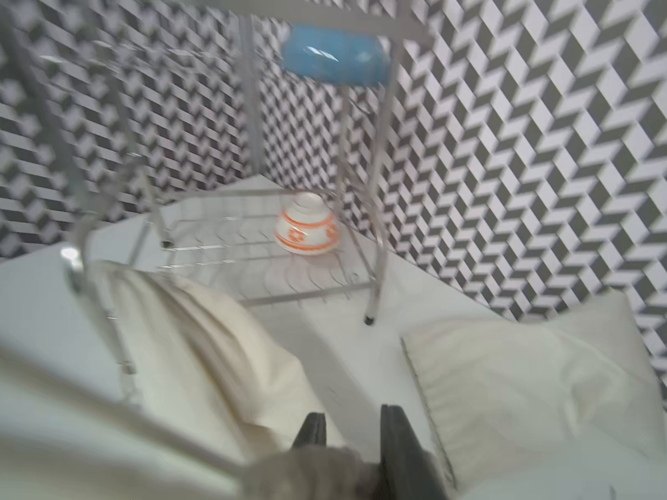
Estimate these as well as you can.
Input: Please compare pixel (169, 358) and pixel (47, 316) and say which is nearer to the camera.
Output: pixel (169, 358)
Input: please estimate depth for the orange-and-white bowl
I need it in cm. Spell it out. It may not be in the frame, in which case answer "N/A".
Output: forty-five centimetres
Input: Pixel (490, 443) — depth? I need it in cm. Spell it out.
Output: twenty-nine centimetres
